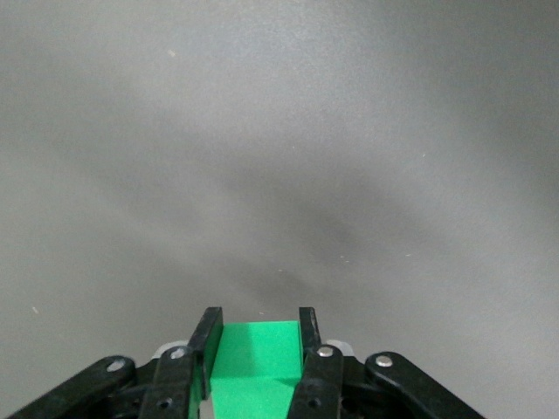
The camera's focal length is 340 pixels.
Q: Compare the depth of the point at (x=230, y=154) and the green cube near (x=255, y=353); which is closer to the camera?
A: The green cube near (x=255, y=353).
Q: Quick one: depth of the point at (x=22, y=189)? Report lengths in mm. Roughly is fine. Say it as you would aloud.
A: Two hundred sixty-eight millimetres.
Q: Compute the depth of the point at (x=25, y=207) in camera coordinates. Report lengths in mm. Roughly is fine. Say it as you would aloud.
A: Two hundred seventy-four millimetres.
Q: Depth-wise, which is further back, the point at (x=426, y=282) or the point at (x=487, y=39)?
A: The point at (x=426, y=282).
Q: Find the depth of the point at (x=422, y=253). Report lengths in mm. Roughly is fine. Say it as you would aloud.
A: Two hundred sixty-eight millimetres.
